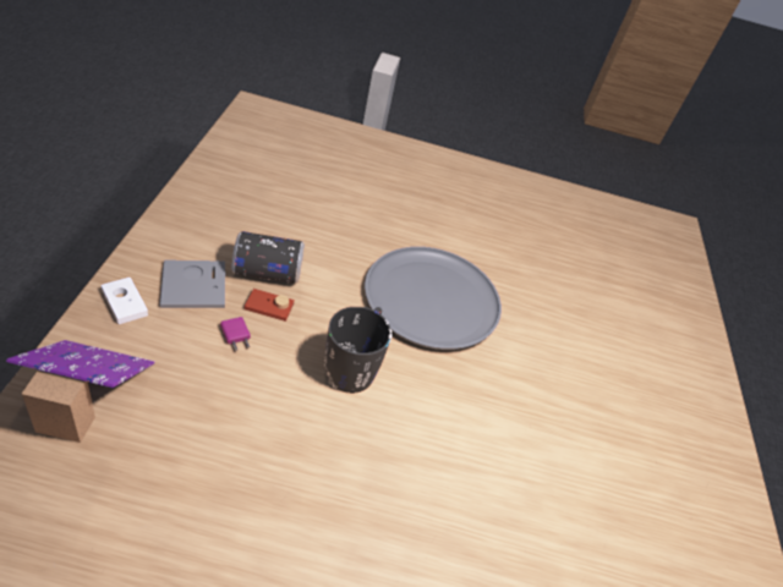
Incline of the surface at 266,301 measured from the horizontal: 0 degrees
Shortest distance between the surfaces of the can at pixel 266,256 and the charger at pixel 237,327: 83 mm
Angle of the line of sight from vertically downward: 46 degrees
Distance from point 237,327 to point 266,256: 128 mm
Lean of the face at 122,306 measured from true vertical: 89 degrees
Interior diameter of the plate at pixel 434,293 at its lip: 235 mm
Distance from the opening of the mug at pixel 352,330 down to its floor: 97 mm
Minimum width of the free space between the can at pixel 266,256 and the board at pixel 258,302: 19 mm
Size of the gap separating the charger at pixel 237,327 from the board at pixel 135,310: 111 mm
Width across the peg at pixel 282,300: 22 mm
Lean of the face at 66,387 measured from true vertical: 90 degrees
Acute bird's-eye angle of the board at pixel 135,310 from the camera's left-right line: 56 degrees
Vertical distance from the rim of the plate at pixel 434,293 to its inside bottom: 16 mm
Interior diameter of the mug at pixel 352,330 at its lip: 87 mm
